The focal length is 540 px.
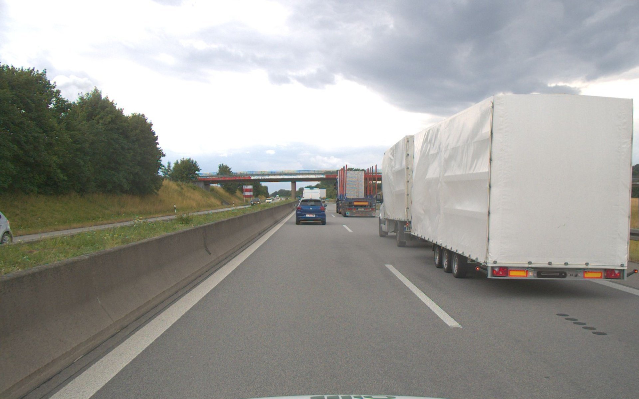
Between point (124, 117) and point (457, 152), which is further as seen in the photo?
point (124, 117)

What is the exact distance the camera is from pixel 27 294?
14.9 feet

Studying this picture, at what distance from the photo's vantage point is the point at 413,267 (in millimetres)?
11749

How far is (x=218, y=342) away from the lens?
19.0ft

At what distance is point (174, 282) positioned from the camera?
28.1ft

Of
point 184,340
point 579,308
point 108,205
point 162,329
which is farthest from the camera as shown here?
point 108,205

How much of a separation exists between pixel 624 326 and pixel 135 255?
6328 millimetres

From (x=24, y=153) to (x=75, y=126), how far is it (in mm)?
6402

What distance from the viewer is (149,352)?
17.5 ft

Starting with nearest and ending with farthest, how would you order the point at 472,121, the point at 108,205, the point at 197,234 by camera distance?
the point at 472,121, the point at 197,234, the point at 108,205

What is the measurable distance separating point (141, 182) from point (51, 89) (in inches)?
747

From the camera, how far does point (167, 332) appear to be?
6139 millimetres

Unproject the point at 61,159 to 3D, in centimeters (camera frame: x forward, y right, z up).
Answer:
(4526, -2216, 298)

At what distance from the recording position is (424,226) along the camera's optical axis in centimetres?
1261

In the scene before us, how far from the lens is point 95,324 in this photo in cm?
561

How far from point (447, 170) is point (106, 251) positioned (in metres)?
6.92

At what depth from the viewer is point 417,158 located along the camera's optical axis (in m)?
14.6

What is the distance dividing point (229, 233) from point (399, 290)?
756 cm

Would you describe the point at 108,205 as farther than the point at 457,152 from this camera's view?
Yes

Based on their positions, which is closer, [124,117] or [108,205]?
[108,205]

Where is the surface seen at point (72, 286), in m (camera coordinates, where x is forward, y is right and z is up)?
(5.40, -2.54, -0.86)

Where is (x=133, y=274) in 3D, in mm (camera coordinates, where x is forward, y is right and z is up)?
(7162, -2548, -995)

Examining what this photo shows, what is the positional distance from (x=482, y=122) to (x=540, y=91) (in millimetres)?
1757
